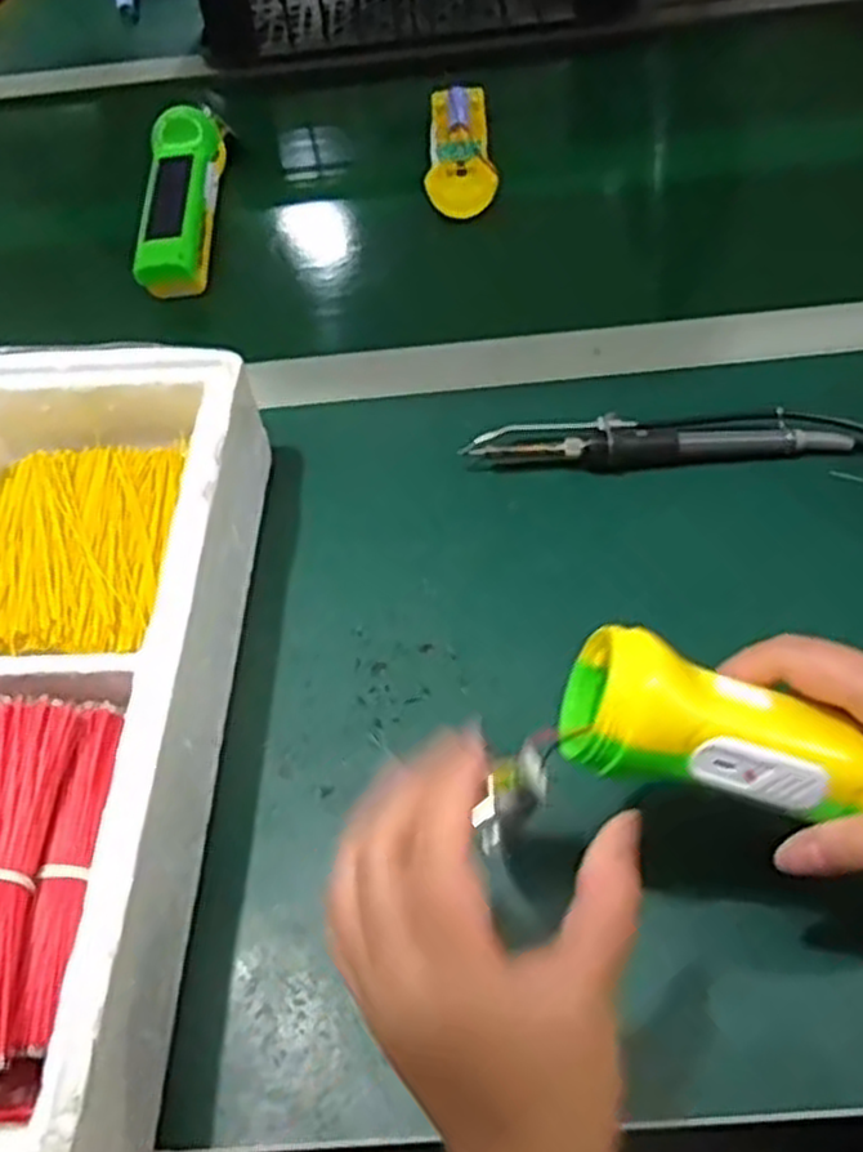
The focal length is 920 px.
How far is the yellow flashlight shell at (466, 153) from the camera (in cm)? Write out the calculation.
Edge pixels: (447, 88), (469, 220)
Real size across the line of sight ~ 10.4 cm
Size in the image = sqrt((469 - 447)**2 + (220 - 88)**2) = 134 px
Depth = focal length * real size / size in the image = 920 * 10.4 / 134 = 71.4 cm
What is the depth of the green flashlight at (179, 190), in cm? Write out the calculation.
Edge pixels: (194, 106), (167, 299)
Real size across the line of sight ~ 14.6 cm
Size in the image = sqrt((194 - 167)**2 + (299 - 106)**2) = 195 px
Depth = focal length * real size / size in the image = 920 * 14.6 / 195 = 68.9 cm
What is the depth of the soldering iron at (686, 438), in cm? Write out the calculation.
Edge pixels: (460, 451), (862, 433)
Real size across the line of sight ~ 23.3 cm
Size in the image = sqrt((862 - 460)**2 + (451 - 433)**2) = 402 px
Depth = focal length * real size / size in the image = 920 * 23.3 / 402 = 53.3 cm
